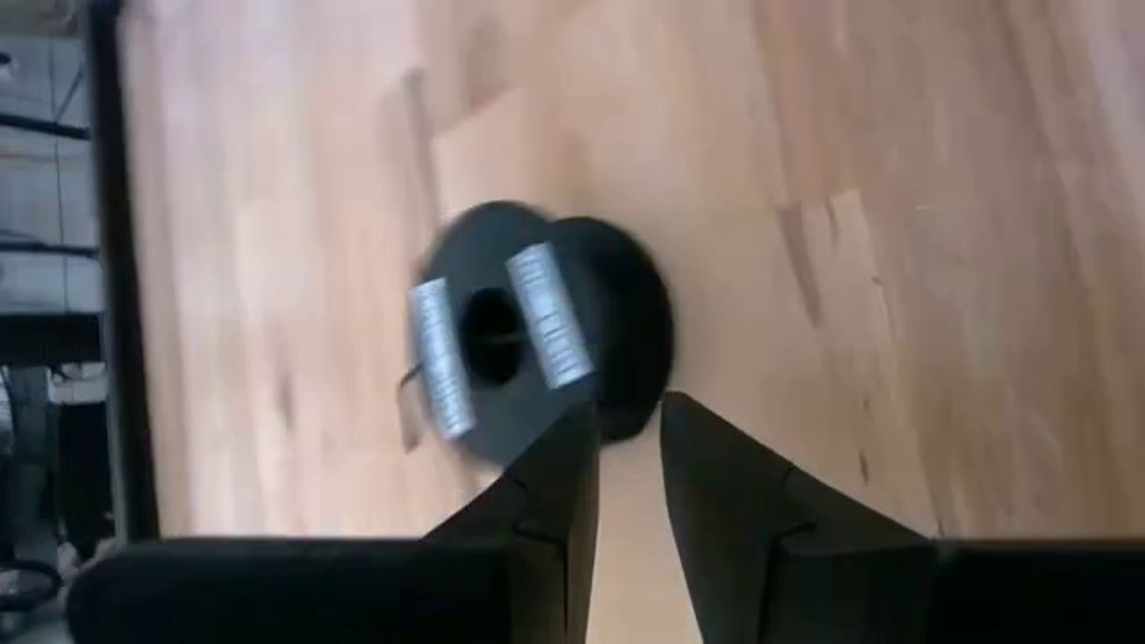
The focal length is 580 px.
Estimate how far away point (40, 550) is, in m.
2.053
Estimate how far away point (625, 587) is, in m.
0.161
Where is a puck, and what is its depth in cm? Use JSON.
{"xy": [535, 340], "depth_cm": 13.7}
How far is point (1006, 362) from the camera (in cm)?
10.7
